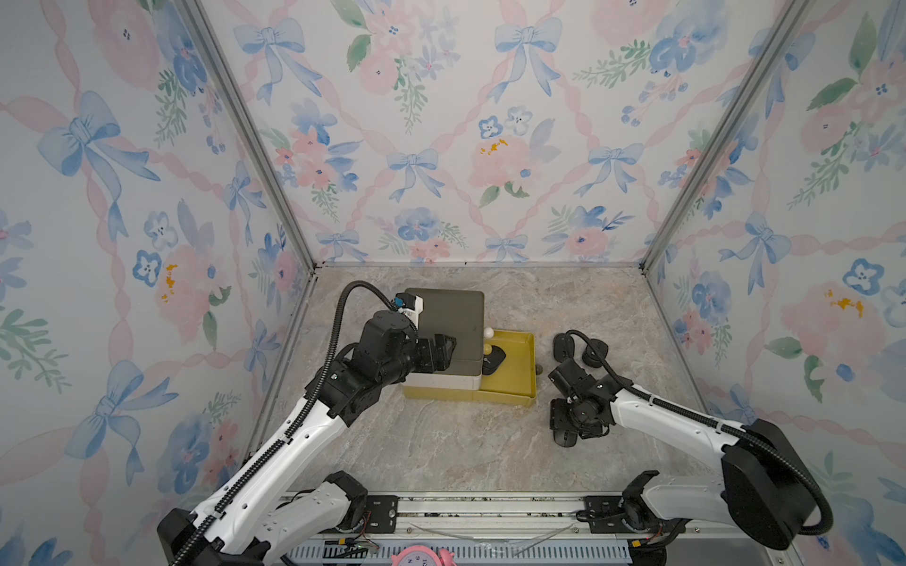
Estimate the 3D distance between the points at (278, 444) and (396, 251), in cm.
87.7
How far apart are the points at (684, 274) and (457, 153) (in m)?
0.772
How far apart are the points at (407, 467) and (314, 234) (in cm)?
79.2
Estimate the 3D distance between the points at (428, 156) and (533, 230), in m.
0.418
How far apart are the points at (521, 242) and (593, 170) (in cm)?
31.8
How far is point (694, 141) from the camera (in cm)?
93.7
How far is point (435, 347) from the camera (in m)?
0.639
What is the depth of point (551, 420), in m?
0.805
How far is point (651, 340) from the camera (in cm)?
104.7
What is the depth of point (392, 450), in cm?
84.9
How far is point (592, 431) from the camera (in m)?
0.770
